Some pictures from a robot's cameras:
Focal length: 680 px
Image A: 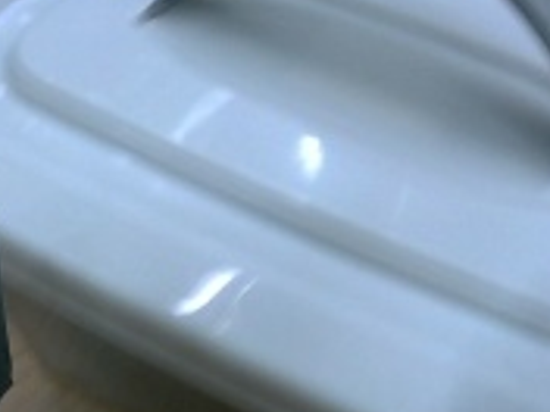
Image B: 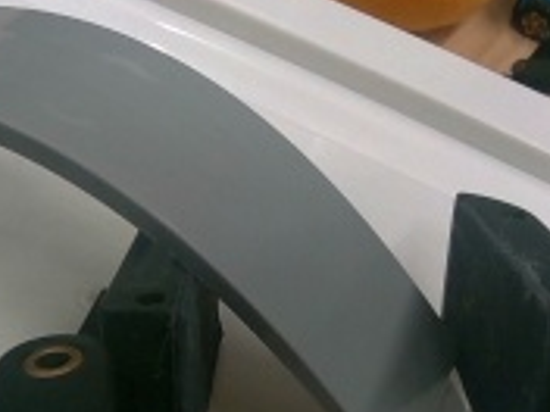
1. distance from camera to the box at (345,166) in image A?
163 mm from the camera.
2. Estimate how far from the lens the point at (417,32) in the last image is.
I'd estimate 456 mm.
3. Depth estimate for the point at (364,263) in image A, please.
Approximately 145 mm.
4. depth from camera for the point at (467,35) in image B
It's about 457 mm away.
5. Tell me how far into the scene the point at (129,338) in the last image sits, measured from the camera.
71 mm from the camera.
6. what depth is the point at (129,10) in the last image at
Its depth is about 162 mm.
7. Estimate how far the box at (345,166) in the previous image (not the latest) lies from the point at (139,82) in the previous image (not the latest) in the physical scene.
Best guess: 57 mm.
